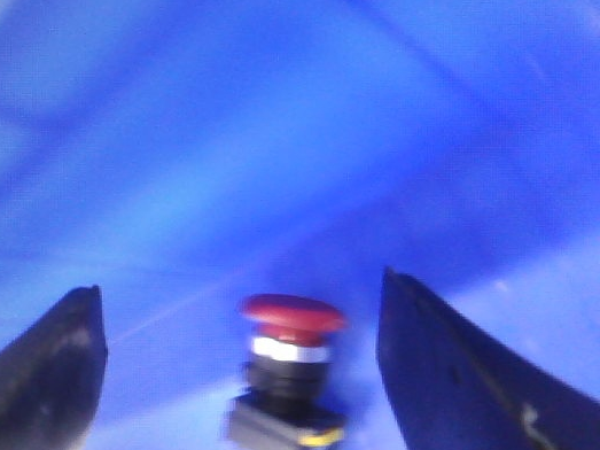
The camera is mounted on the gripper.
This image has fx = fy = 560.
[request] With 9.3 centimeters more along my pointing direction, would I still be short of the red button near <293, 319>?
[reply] No
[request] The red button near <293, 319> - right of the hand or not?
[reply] Yes
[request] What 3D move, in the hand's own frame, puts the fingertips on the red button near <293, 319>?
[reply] 1.9 centimeters to the right; 5.2 centimeters down; 7.5 centimeters forward
